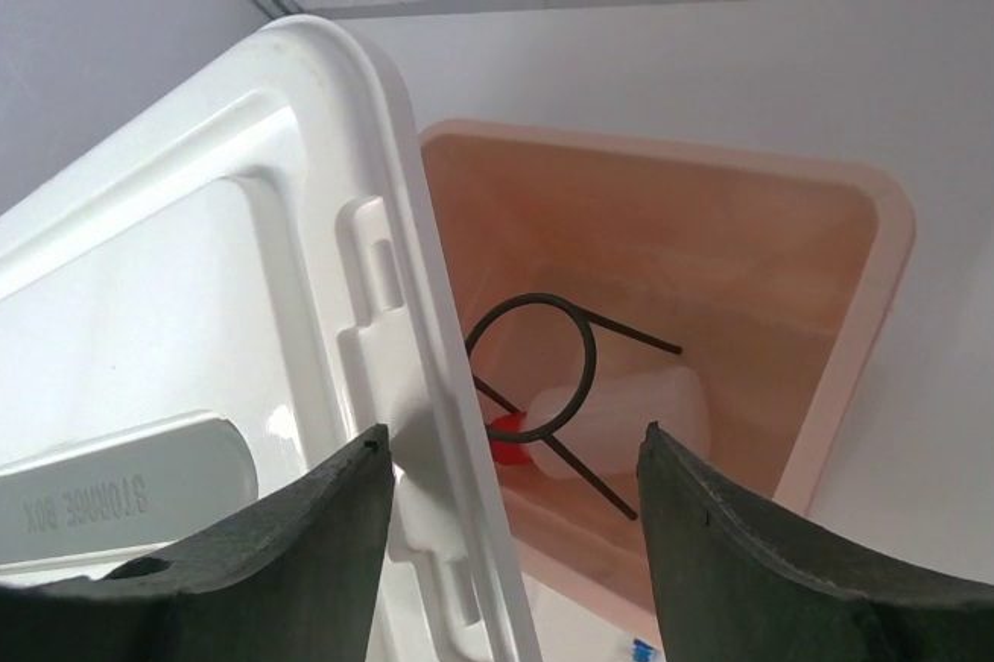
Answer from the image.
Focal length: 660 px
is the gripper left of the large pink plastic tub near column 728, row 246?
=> Yes
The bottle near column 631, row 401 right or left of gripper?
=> Right
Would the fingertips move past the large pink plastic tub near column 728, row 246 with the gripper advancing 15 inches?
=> Yes
